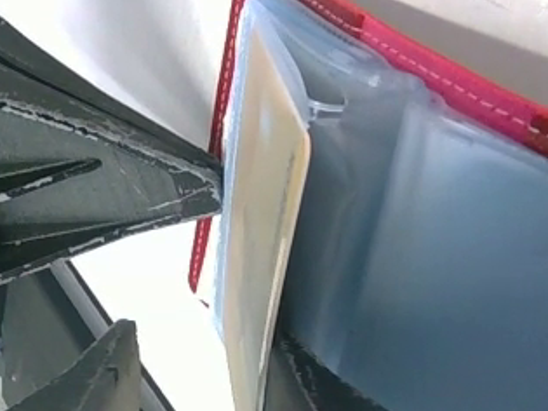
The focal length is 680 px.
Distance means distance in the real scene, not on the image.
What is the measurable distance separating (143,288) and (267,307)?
13.4cm

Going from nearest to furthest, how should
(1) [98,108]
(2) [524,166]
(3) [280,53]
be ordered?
(2) [524,166] → (3) [280,53] → (1) [98,108]

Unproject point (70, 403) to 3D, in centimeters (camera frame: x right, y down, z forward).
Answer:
(-2.8, 2.8, 9.1)

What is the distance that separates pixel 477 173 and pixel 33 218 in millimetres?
126

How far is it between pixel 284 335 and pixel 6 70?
98mm

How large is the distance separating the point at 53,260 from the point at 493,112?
4.94 inches

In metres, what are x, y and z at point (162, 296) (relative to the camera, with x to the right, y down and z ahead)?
(-0.040, 0.033, 0.241)

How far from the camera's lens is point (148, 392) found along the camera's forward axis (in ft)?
0.87

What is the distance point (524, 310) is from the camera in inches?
4.38

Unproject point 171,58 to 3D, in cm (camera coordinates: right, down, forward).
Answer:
(-3.2, -4.5, 21.0)

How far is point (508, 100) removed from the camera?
0.12m

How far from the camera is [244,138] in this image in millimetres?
151

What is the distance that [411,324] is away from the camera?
0.413 ft

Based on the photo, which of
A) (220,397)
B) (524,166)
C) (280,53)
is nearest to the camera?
(524,166)

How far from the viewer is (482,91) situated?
121 millimetres

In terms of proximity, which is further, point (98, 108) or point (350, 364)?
point (98, 108)

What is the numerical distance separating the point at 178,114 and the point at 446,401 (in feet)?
0.41

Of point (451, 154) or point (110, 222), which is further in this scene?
point (110, 222)

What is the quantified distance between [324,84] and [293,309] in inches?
1.76

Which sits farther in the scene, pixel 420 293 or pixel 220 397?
pixel 220 397

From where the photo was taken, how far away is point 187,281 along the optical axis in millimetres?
225

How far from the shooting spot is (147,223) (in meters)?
0.19

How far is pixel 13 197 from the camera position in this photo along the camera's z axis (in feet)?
0.58
